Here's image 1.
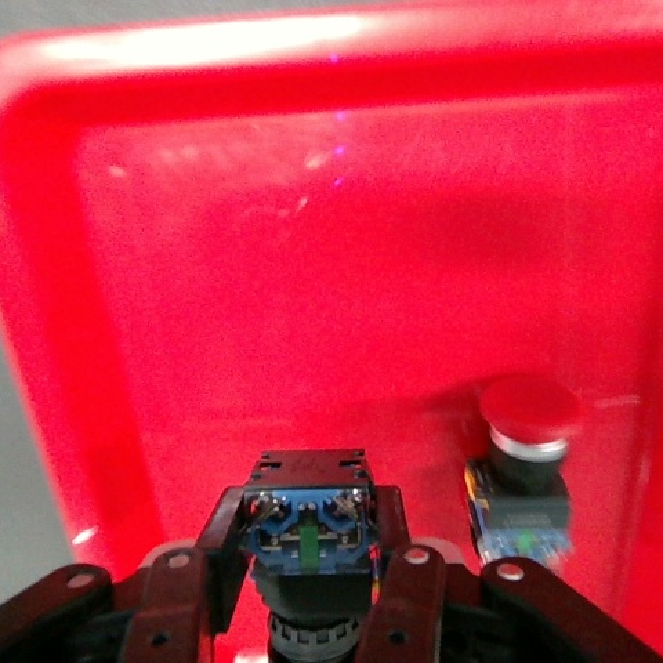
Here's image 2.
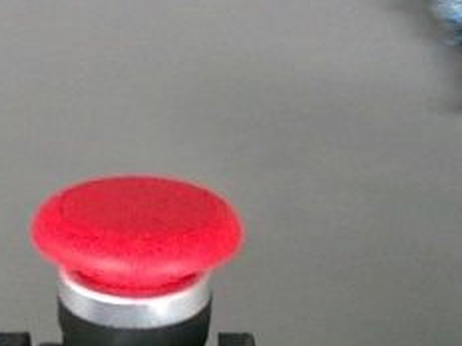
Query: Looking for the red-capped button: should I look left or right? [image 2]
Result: Left
